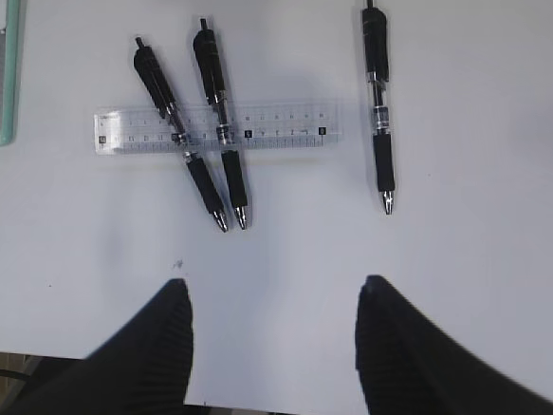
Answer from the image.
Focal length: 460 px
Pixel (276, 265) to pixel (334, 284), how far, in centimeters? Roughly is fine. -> Estimated: 4 cm.
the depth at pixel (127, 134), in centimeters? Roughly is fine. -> Approximately 32 cm.
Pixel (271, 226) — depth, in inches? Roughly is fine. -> About 13 in from the camera.
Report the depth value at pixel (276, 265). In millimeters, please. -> The depth is 327 mm.
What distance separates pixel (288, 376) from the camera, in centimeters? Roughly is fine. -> It's 33 cm away.
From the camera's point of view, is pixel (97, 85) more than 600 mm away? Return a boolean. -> false
